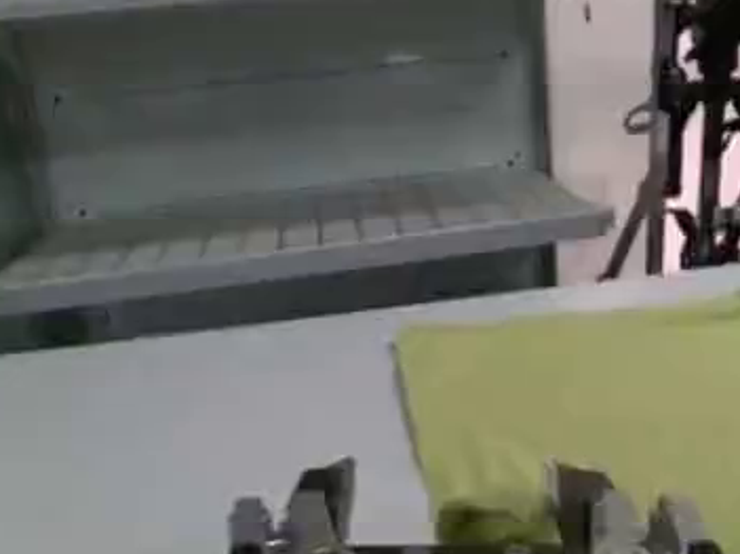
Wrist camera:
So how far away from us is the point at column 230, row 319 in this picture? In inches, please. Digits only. 52.2
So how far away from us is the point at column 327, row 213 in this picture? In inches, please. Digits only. 44.7
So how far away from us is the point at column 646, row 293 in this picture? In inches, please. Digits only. 20.8
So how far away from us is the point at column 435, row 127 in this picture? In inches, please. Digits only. 51.0
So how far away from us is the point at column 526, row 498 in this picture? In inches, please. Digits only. 12.2
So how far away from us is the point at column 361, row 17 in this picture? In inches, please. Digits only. 48.6
